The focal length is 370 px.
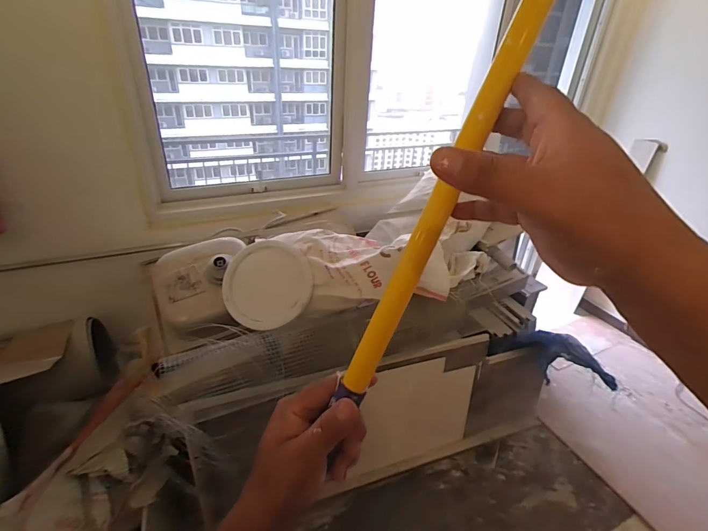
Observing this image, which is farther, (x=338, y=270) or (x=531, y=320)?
(x=531, y=320)

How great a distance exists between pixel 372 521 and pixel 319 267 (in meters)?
0.944

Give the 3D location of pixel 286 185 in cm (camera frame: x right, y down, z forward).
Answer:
(-31.6, -37.6, 173.9)

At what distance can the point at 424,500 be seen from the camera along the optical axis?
4.800ft

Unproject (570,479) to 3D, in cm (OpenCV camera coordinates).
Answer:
(88.0, 87.0, 151.8)

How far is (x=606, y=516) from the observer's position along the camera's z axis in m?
1.395

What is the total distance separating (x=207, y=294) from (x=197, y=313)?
0.077 meters

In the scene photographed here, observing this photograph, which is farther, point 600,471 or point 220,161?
point 220,161

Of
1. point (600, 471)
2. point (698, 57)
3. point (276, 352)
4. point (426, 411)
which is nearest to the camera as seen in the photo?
point (276, 352)

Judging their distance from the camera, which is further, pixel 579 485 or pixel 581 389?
pixel 581 389

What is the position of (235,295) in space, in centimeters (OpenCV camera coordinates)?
(-39.5, 9.9, 124.2)

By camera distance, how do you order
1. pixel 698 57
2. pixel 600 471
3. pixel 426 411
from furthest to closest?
pixel 698 57
pixel 600 471
pixel 426 411

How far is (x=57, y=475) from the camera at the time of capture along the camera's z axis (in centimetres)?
118.6

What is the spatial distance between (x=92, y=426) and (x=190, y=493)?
42.7cm

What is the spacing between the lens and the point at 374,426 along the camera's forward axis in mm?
1412

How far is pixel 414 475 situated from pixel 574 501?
2.014ft

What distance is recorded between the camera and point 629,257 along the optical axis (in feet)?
0.586

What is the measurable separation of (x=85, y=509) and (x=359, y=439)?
1259mm

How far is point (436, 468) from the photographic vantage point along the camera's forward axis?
1.572 meters

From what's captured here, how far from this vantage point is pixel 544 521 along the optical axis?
1386 millimetres

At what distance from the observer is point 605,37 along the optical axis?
2.123 meters

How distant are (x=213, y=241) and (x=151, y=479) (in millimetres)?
800

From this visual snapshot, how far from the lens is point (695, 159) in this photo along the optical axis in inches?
79.47
